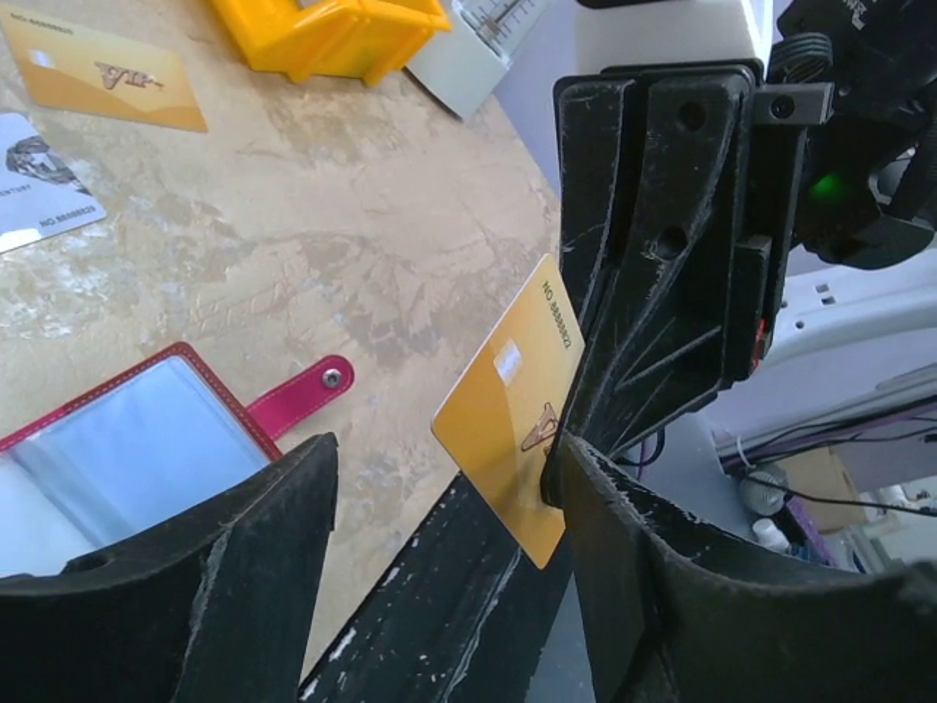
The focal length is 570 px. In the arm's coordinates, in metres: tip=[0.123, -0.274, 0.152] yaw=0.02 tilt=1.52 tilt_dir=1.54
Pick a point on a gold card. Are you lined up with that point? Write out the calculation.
Gold card: at (513, 403)
Spot straight below the gripper: (446, 450)
Gap right in the image: about 0.002 m
Gap up in the image: about 0.006 m
Image right, in the arm's axes = (cos(yaw), sin(yaw)) = (cos(0.02), sin(0.02)) = (1.000, 0.020)
Image up, in the arm's axes = (-sin(yaw), cos(yaw)) = (-0.020, 1.000)
Move = gap right * image right + gap up * image up = 0.002 * (1.000, 0.020) + 0.006 * (-0.020, 1.000) = (0.002, 0.006) m
Target = tip + move = (0.123, -0.274) + (0.002, 0.006) = (0.125, -0.268) m
Length of the move = sqrt(0.002^2 + 0.006^2) = 0.006 m
Lined up (within 0.02 m)? 0.006 < 0.02, so yes
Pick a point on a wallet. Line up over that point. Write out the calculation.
Wallet: at (131, 454)
Spot straight below the gripper: (446, 450)
Gap right in the image: about -0.041 m
Gap up in the image: about 0.030 m
Image right, in the arm's axes = (cos(yaw), sin(yaw)) = (cos(0.02), sin(0.02)) = (1.000, 0.020)
Image up, in the arm's axes = (-sin(yaw), cos(yaw)) = (-0.020, 1.000)
Move = gap right * image right + gap up * image up = -0.041 * (1.000, 0.020) + 0.030 * (-0.020, 1.000) = (-0.042, 0.029) m
Target = tip + move = (0.123, -0.274) + (-0.042, 0.029) = (0.081, -0.245) m
Length of the move = sqrt((-0.042)^2 + 0.029^2) = 0.051 m
Lined up before the move (within 0.02 m)? 0.051 >= 0.02, so no
